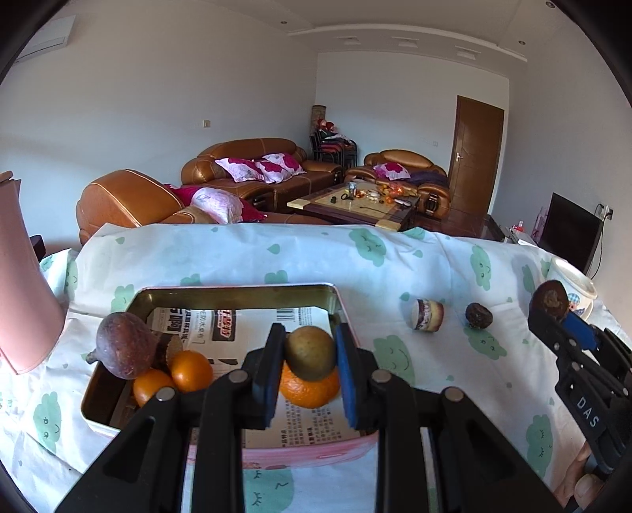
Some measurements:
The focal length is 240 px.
Using depth, how far is the surface at (x=188, y=270) from the tin near (x=237, y=294) (millimeters)? A rough figure will do.
74
I need the actual distance from the surface at (x=439, y=156) to the greenish fruit near (x=310, y=352), not the on-screen one. (in millimeters) A rough figure will do.
4460
camera to the greenish fruit near (x=310, y=352) distance pls
(in millimeters) A rough figure will do.
103
Distance from camera: which is greater, the tin near (x=237, y=294) or the surface at (x=291, y=416)?
tin near (x=237, y=294)
For this photo, is the surface at (x=188, y=270) or the surface at (x=439, y=156) closer to the camera?
surface at (x=188, y=270)
Between the surface at (x=306, y=294) and the surface at (x=168, y=226), what's the distance (millimeters)? A rough figure will do.
202
Could you figure out which of the surface at (x=168, y=226) and the surface at (x=306, y=294) is farther away?
surface at (x=168, y=226)
Tell me the distance from the viewpoint to the surface at (x=287, y=220). (in millimeters) A rough figure will do.
1500
